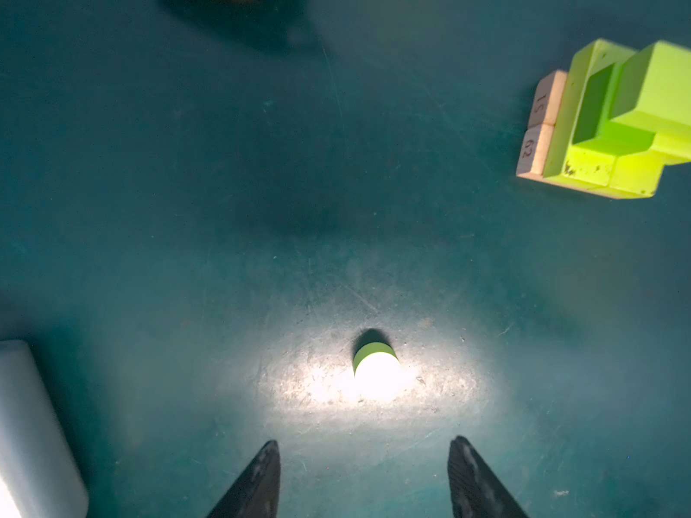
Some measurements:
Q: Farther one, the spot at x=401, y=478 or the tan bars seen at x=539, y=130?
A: The spot at x=401, y=478.
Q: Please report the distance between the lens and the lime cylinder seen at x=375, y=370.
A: 0.171 metres.
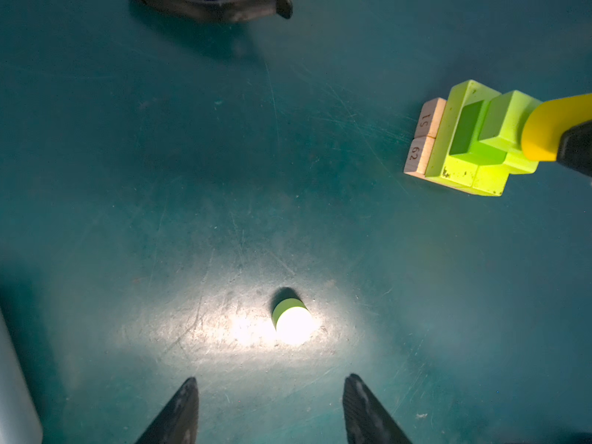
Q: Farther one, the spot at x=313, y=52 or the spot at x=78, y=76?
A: The spot at x=313, y=52.
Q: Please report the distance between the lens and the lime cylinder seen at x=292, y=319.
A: 0.185 metres.
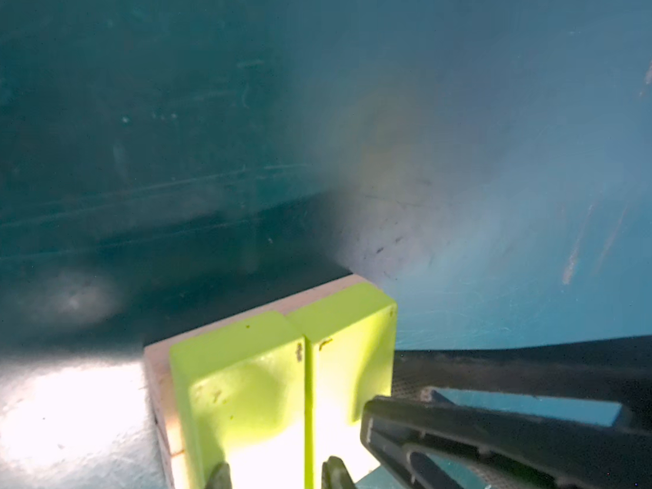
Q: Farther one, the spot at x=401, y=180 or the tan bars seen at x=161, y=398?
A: The spot at x=401, y=180.
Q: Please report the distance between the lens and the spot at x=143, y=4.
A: 0.078 metres.
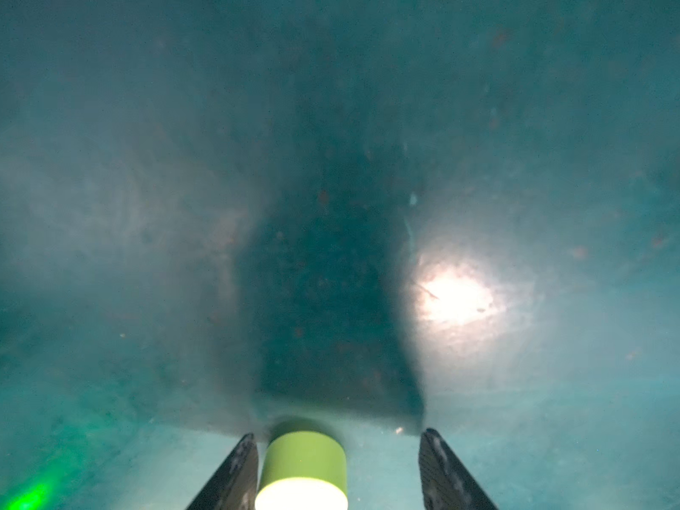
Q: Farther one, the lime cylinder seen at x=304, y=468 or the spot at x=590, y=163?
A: The lime cylinder seen at x=304, y=468.
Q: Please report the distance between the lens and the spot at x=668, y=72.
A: 0.057 metres.
